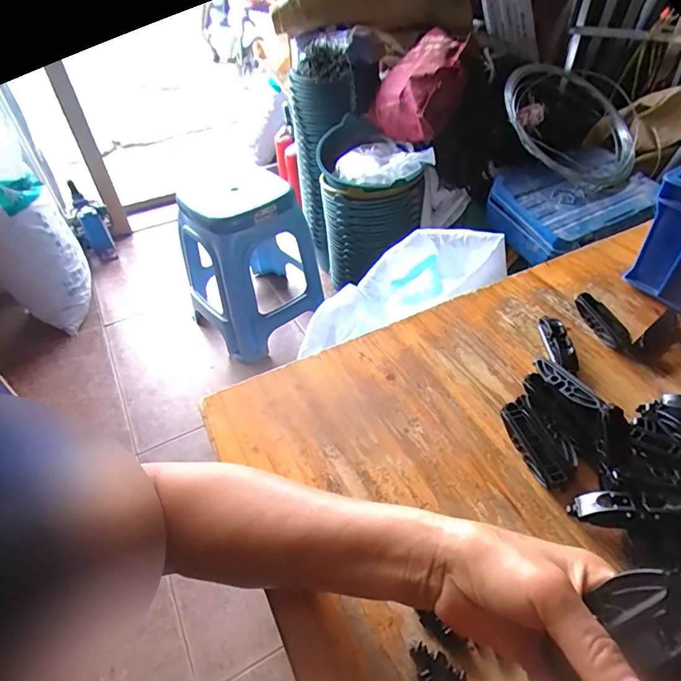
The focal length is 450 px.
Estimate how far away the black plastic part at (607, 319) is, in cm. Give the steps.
Edges: (577, 295), (630, 351)
True size ≈ 7.9 cm
Apparent size = √((630 - 577)² + (351 - 295)²) = 77 px
Distance from the camera = focal length · true size / apparent size = 450 · 7.9 / 77 = 46.2 cm
